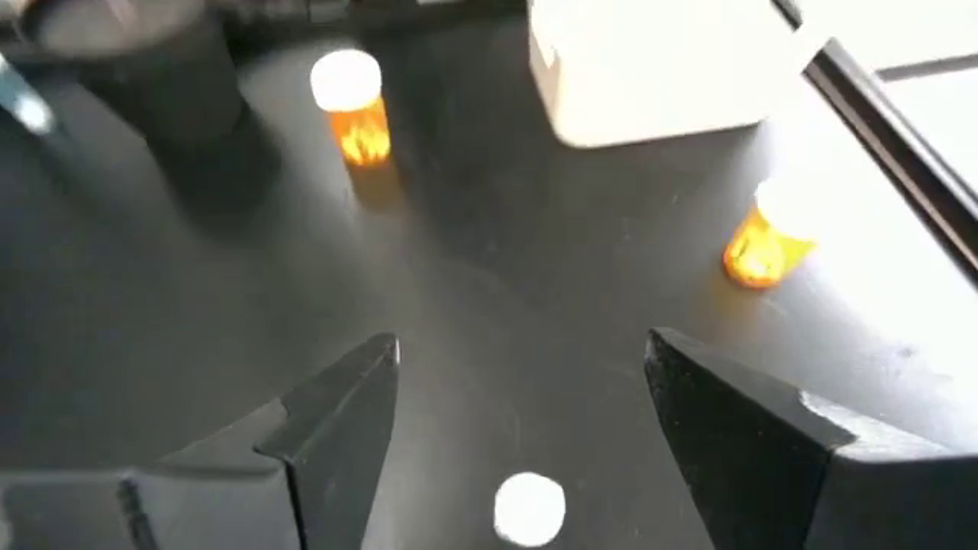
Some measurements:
> Is the gap between the fingertips and the small pale bottle seen at x=529, y=506 smaller than 3 inches?
No.
